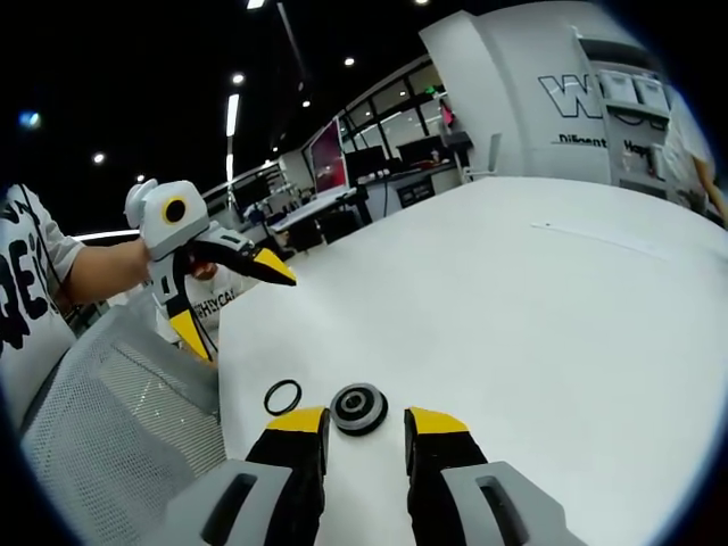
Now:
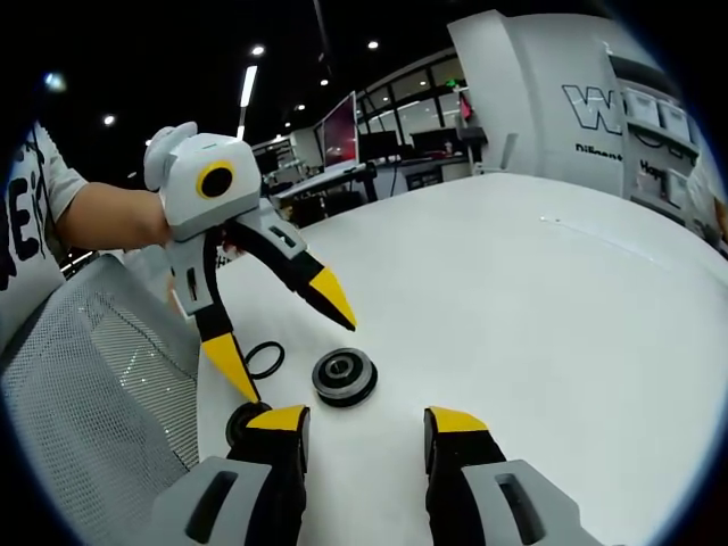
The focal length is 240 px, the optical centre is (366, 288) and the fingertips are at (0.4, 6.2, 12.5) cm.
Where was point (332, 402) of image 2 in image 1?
[349, 432]
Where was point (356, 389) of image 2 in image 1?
[370, 420]
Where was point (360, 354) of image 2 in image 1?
[370, 387]
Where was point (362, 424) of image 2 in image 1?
[376, 450]
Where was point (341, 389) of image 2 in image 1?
[357, 421]
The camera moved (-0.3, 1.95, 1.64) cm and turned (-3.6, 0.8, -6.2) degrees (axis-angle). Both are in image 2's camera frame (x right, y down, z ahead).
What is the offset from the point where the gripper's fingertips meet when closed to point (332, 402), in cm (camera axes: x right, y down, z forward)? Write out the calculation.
Match in image 1: (349, 432)
Lens distortion: too large to triangulate
Depth ~ 14.7 cm
Right of the camera ~ -2.3 cm
Down from the camera ~ 7.6 cm
From the fingertips = (right, down, depth) - fingertips = (-2.3, 7.6, 14.7) - (0.4, 6.2, 12.5) = (-2.7, 1.4, 2.2) cm
Between the fingers? no
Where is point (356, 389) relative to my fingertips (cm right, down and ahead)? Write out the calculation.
Match in image 1: (370, 420)
Lens distortion: too large to triangulate
Depth ~ 14.3 cm
Right of the camera ~ -0.6 cm
Down from the camera ~ 6.4 cm
From the fingertips = (right, down, depth) - fingertips = (-0.6, 6.4, 14.3) - (0.4, 6.2, 12.5) = (-1.0, 0.2, 1.8) cm
Between the fingers? no
